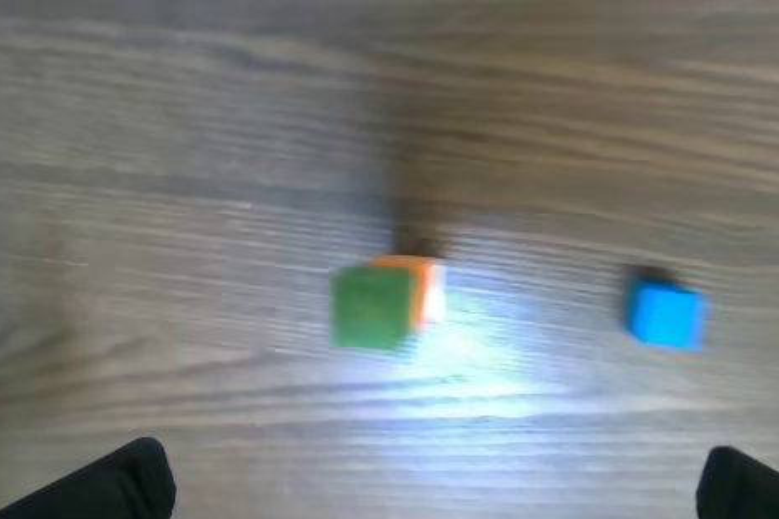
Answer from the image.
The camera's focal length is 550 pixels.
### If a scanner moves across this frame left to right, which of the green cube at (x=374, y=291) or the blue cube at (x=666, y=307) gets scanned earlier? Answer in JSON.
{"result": "the green cube"}

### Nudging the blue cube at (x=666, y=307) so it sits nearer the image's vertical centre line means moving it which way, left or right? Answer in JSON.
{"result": "left"}

